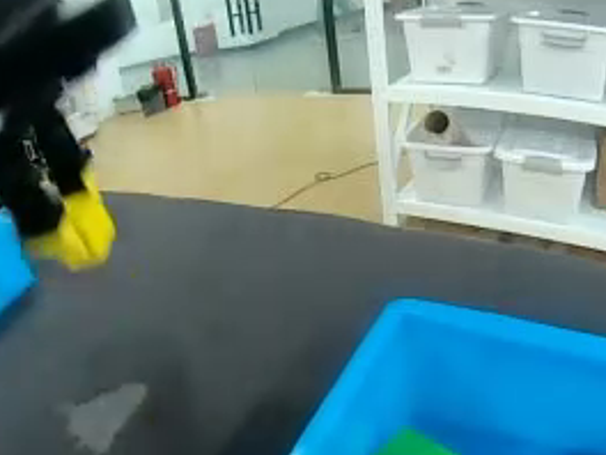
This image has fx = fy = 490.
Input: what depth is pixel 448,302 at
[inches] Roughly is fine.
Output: 12 inches
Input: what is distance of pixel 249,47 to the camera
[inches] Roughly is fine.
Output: 141 inches
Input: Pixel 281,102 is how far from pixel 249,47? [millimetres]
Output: 582 millimetres
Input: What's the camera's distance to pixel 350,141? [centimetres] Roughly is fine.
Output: 257 centimetres
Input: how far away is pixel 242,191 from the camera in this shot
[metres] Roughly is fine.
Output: 2.27 metres
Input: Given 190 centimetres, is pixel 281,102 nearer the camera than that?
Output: no
